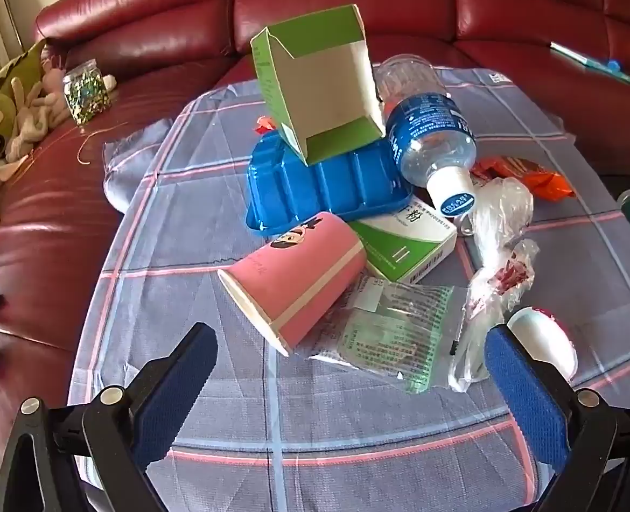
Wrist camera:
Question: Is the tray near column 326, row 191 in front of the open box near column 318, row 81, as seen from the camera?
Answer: no

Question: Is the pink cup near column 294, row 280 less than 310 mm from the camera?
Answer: yes

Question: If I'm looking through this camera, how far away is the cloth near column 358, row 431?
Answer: 196 mm

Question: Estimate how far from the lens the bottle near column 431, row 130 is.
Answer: 201 mm

